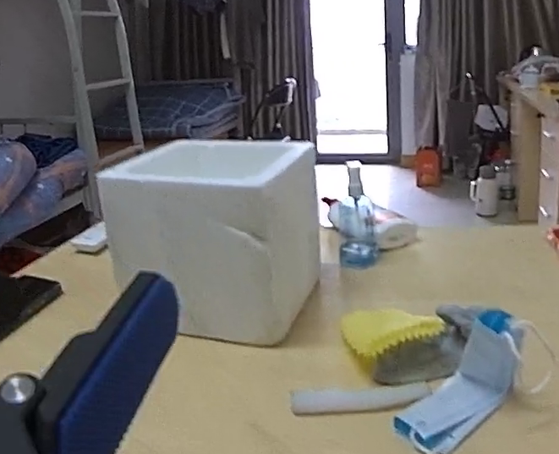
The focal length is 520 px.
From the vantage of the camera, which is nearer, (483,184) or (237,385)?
(237,385)

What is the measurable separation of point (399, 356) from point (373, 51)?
372.9 centimetres

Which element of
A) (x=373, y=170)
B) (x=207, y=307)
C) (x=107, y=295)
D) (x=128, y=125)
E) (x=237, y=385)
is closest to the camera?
(x=237, y=385)

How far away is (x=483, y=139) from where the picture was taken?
3029mm

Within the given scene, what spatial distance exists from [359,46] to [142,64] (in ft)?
6.004

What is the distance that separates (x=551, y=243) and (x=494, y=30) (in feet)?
10.656

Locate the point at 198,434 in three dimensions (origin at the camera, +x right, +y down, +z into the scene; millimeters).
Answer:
(-68, 160, 375)

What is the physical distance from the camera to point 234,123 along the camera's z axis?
12.587 feet

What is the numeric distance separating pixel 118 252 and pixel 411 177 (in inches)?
130.77

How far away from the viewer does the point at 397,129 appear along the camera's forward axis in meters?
3.903

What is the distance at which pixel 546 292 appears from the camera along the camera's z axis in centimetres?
51.2

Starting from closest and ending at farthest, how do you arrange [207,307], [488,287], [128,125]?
[207,307]
[488,287]
[128,125]

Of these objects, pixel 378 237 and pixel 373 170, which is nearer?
pixel 378 237

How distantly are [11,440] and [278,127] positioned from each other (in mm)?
3407

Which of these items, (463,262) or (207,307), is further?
(463,262)

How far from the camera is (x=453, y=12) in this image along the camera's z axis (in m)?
3.337

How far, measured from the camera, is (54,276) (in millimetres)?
655

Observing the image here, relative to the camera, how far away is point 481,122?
3.001 meters

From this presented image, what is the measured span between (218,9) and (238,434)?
3394 mm

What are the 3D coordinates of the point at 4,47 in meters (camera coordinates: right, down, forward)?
(-1.736, -0.970, 2.720)

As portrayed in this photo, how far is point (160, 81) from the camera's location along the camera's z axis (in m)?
4.210

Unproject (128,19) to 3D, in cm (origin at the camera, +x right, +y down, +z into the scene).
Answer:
(-129.5, -161.4, 388.6)

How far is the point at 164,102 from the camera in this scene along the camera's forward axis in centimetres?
356.9
